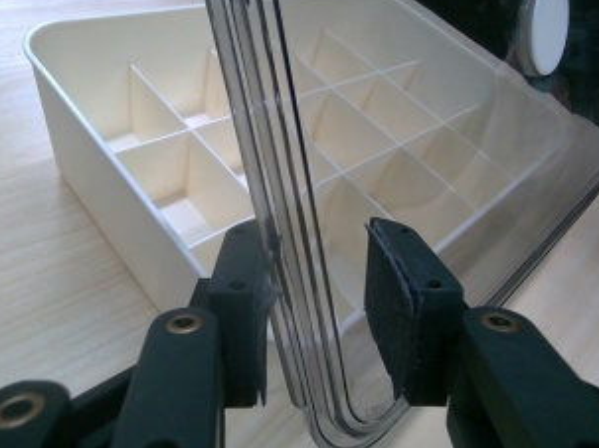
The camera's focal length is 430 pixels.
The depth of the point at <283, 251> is 0.092 metres.
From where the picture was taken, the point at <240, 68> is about 0.077 metres away.
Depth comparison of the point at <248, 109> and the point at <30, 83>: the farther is the point at <30, 83>.
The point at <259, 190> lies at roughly 0.088 metres from the camera.
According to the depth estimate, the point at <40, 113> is 0.260 metres from the camera.
